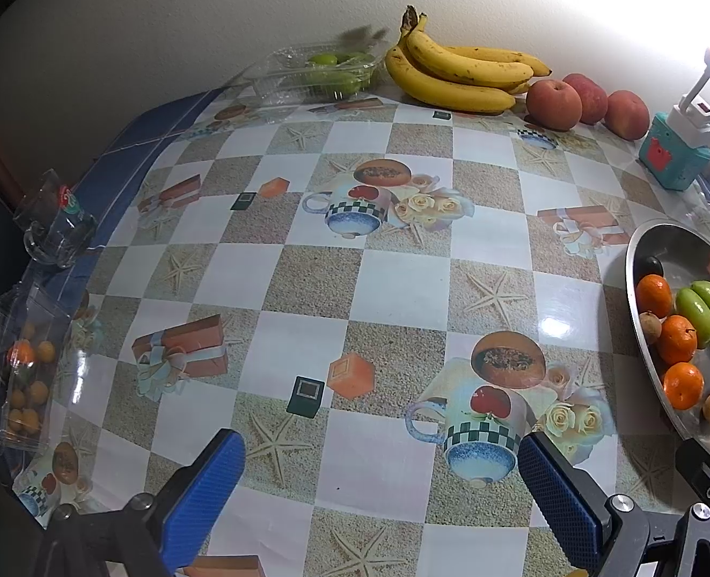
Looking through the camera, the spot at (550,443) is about 3 inches away.
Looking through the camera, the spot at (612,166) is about 11 inches away.
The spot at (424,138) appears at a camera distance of 13 inches.
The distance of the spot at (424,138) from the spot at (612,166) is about 9 inches.
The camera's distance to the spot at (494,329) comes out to 8 inches.
